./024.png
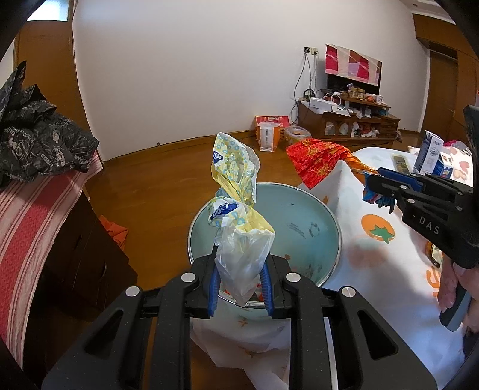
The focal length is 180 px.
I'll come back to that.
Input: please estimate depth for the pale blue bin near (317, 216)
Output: 0.9 ft
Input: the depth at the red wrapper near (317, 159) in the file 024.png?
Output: 0.7 ft
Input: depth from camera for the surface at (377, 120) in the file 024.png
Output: 5.3 ft
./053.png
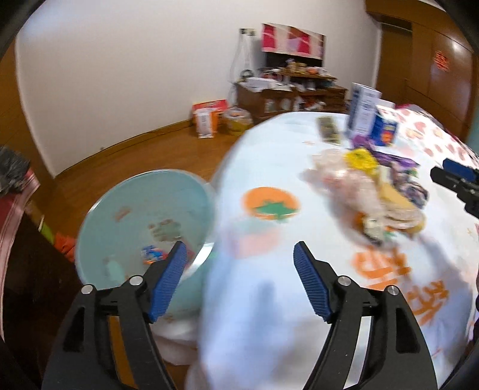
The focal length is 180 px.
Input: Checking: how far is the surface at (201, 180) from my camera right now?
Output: 0.9 ft
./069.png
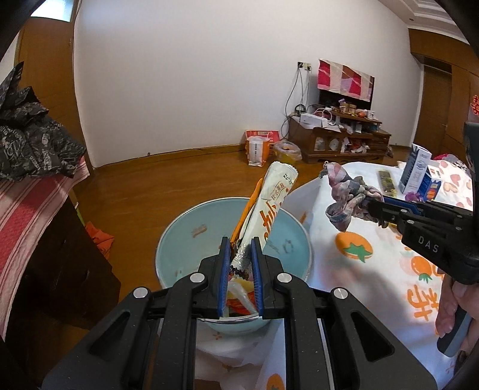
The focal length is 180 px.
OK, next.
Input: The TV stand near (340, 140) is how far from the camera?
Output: 5.7 ft
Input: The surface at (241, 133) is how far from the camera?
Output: 6.4 ft
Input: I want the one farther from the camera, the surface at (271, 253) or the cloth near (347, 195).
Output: the surface at (271, 253)
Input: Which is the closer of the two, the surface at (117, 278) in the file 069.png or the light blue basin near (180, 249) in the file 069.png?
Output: the light blue basin near (180, 249) in the file 069.png
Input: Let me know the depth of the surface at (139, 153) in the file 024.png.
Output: 6.0 ft
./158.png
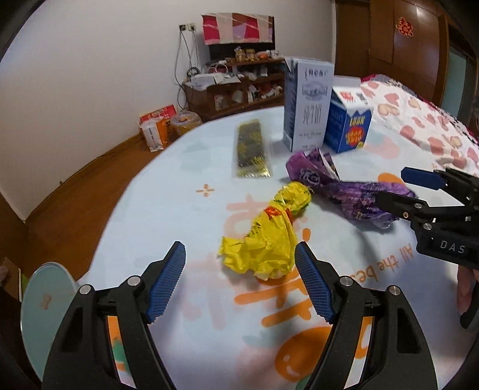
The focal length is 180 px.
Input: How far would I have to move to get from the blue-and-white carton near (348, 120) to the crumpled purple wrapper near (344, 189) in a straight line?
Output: 0.4 ft
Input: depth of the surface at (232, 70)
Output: 4.6 ft
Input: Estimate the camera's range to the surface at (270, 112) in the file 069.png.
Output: 6.1 ft
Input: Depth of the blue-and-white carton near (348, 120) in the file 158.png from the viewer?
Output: 0.7 ft
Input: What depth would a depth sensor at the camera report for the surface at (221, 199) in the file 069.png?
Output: 1.1 ft
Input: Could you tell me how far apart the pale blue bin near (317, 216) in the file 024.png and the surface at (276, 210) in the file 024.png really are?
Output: 0.3 ft
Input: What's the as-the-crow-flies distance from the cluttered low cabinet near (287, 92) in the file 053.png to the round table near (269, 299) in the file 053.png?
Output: 6.3 ft
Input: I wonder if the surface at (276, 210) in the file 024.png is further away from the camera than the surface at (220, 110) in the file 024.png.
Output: no
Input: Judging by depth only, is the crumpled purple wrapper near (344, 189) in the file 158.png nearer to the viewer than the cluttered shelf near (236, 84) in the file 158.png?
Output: yes
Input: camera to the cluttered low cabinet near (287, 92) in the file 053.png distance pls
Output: 5.3 ft
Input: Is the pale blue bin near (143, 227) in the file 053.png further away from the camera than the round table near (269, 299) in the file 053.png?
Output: yes
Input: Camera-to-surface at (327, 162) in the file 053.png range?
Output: 0.8 ft
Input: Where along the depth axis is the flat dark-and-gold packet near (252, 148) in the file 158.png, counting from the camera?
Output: 0.8 ft
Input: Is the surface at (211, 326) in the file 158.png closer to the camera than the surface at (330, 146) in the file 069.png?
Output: yes
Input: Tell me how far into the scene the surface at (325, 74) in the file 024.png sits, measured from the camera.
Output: 5.3 ft
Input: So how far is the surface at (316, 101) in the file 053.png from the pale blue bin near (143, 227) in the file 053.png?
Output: 7.5 ft
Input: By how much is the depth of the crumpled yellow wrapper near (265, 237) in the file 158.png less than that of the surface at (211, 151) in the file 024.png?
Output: 5.5 ft
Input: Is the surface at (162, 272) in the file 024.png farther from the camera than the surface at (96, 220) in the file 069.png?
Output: no
